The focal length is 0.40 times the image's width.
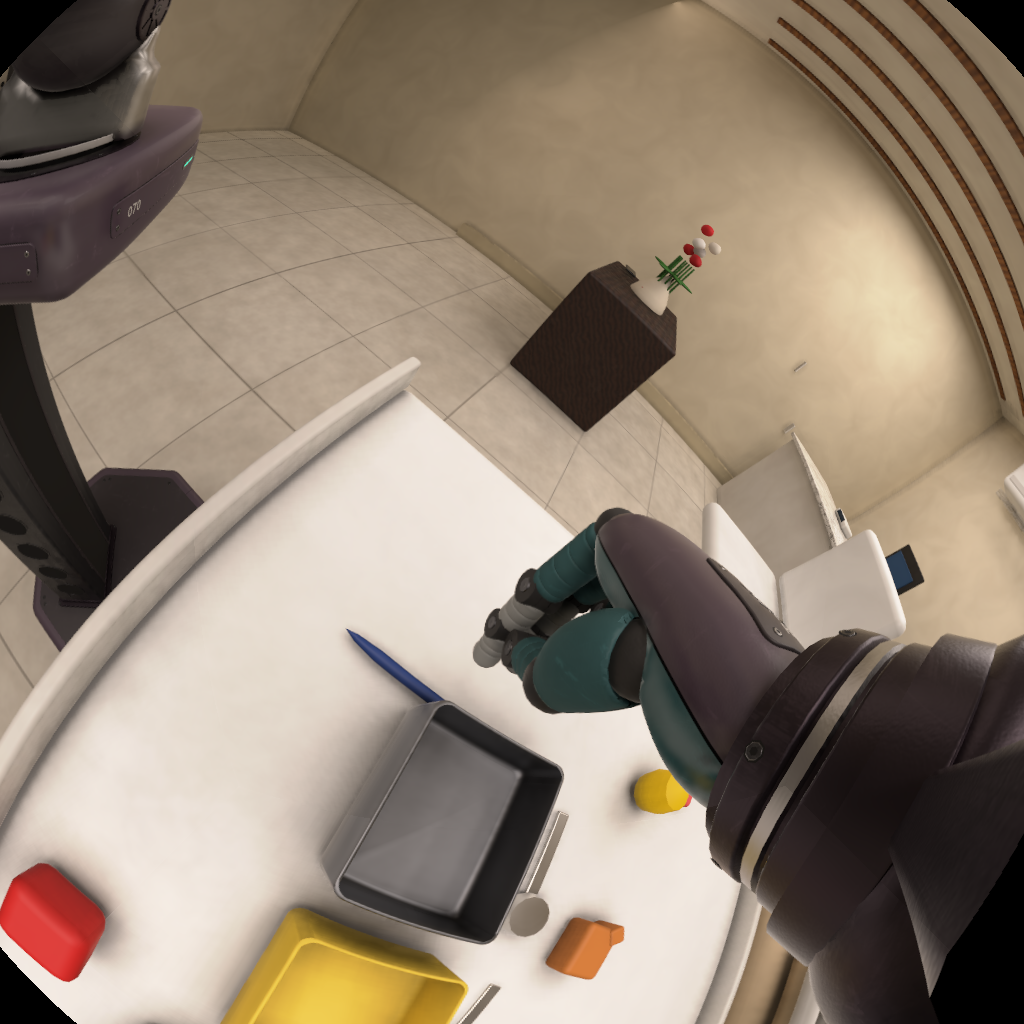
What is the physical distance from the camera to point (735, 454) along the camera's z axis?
330.3cm

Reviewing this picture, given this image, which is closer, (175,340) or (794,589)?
(175,340)

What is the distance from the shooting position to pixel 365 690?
0.809 ft

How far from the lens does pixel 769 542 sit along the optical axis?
231.2 centimetres

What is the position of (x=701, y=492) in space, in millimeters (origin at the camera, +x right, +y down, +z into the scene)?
(1553, -160, 3070)

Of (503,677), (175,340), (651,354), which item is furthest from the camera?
(651,354)

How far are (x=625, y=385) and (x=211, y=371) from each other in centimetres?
196.8

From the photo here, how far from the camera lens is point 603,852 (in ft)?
0.885

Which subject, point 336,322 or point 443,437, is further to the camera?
point 336,322

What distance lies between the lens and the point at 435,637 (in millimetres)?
298

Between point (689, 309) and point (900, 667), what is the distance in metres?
3.410

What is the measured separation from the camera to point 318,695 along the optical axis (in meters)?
0.226

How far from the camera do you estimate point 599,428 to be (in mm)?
2513

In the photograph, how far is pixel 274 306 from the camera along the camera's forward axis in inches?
56.97

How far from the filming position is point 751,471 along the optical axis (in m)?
3.008

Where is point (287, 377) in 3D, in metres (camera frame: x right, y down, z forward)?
(-0.866, -0.519, 1.339)

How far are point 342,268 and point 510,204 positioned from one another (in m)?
1.705

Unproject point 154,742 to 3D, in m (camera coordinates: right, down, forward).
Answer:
(-0.213, 0.137, 0.145)

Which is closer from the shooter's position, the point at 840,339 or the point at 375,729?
the point at 375,729

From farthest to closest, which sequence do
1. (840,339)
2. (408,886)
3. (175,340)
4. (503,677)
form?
(840,339) → (175,340) → (503,677) → (408,886)

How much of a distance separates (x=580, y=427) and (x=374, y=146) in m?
3.397

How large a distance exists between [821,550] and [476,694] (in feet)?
7.897

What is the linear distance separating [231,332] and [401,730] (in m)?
1.721
